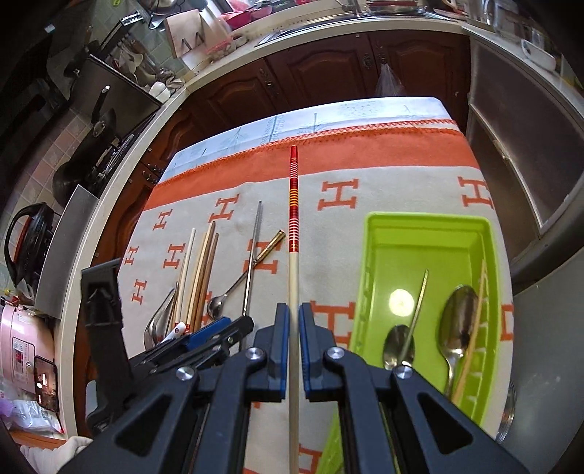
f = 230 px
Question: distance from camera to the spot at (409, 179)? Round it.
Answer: 0.23 m.

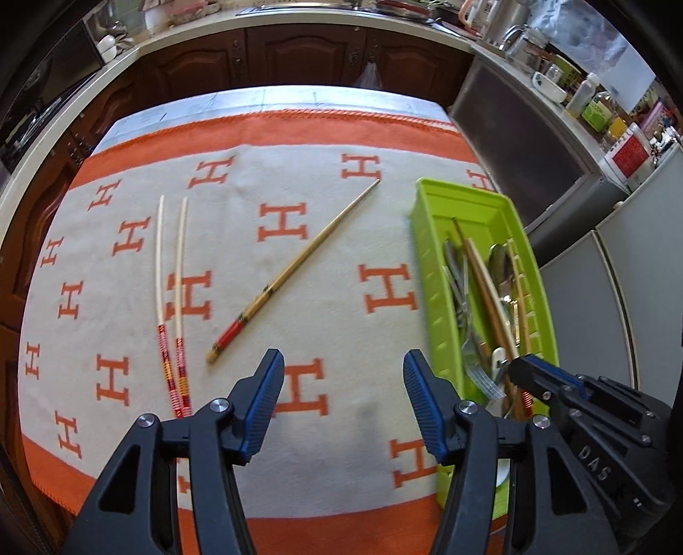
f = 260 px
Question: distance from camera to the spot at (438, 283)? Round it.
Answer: 0.19 m.

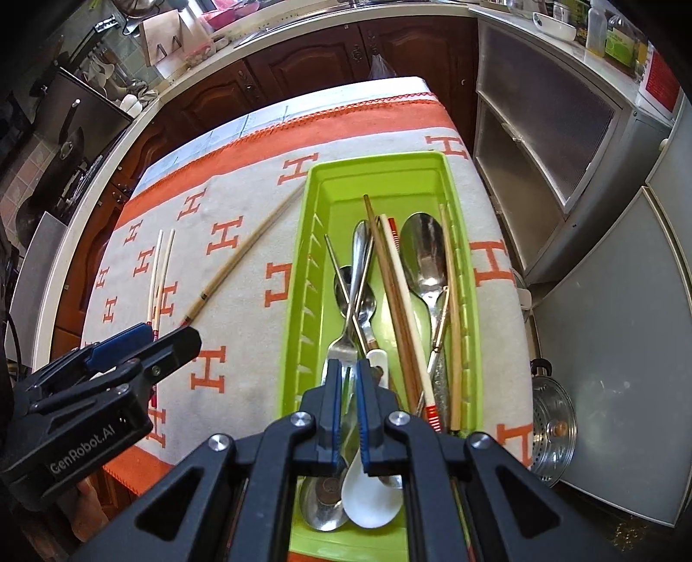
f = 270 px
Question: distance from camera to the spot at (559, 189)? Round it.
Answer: 0.41 m.

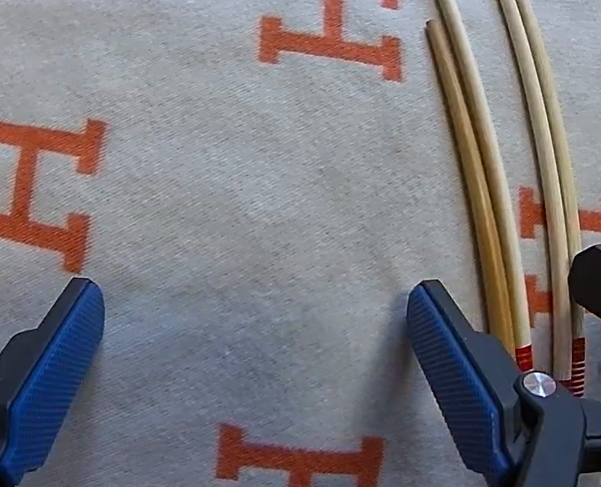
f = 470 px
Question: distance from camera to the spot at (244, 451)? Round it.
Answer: 0.12 m.

